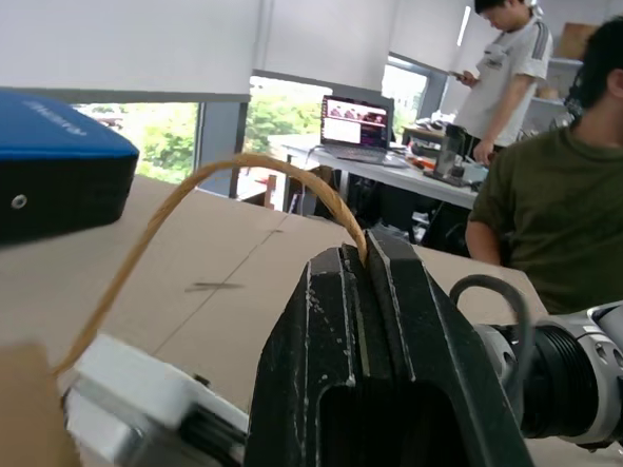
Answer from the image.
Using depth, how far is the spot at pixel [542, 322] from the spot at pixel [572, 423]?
6cm
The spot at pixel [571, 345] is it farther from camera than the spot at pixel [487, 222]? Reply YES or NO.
NO
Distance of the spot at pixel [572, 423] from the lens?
21cm
